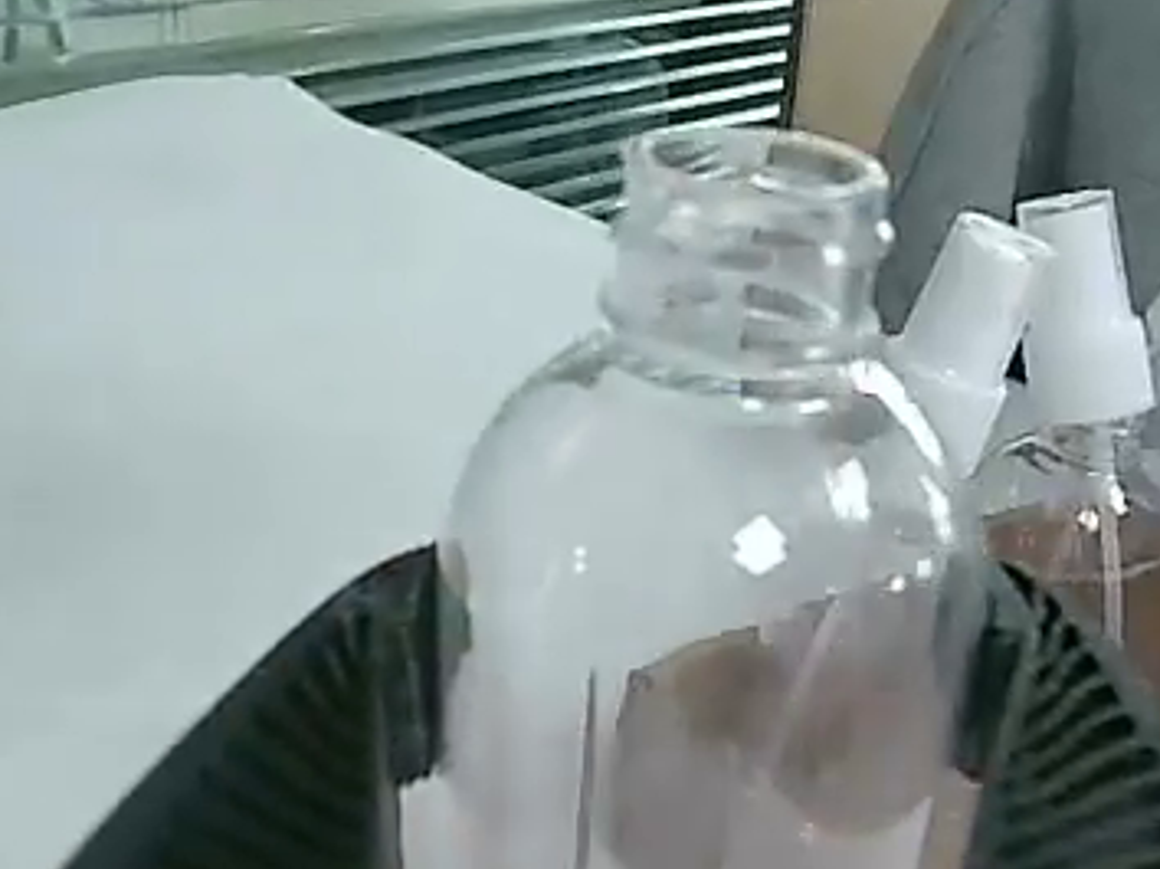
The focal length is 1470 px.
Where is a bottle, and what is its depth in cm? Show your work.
Pixel: (712, 565)
Opposite edges: (466, 646), (968, 646)
Size in the image = 968 - 466 = 502 px
Actual size ~ 4.1 cm
Distance = focal length * actual size / size in the image = 1470 * 4.1 / 502 = 12.0 cm
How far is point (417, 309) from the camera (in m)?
0.517
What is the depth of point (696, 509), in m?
0.113
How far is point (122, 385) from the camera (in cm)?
44.9
